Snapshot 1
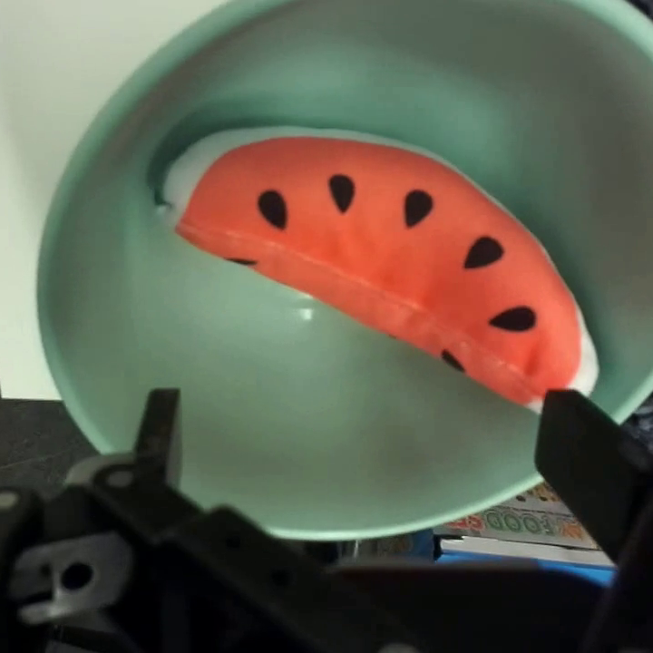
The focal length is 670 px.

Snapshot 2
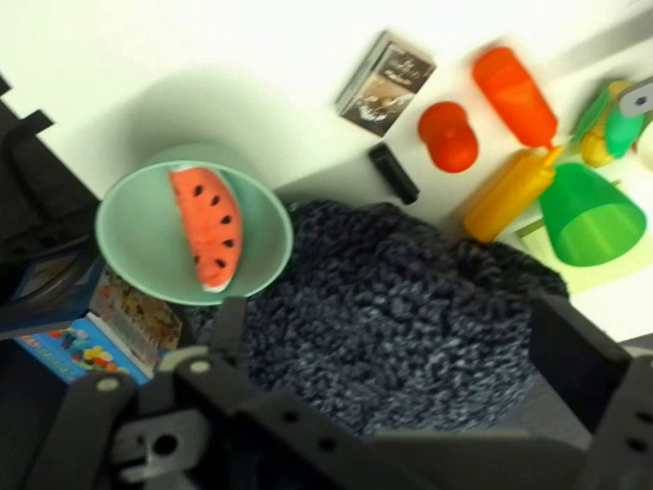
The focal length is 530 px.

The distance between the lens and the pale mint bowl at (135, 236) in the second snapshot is 19.3 inches.
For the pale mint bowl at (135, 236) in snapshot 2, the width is 5.8 inches.
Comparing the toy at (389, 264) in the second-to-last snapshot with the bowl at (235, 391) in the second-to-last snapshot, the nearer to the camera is the toy.
